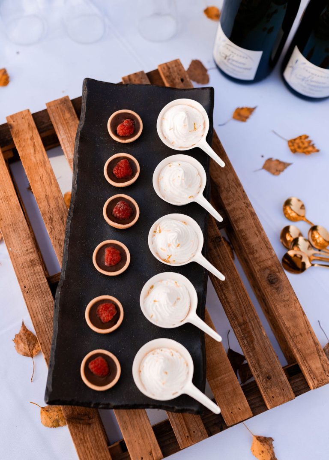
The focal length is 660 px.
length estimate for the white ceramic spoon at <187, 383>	12 centimeters
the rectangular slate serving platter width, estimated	17 centimeters
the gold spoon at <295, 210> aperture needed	3 centimeters
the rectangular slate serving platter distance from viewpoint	81 centimeters
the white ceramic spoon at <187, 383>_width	7 centimeters
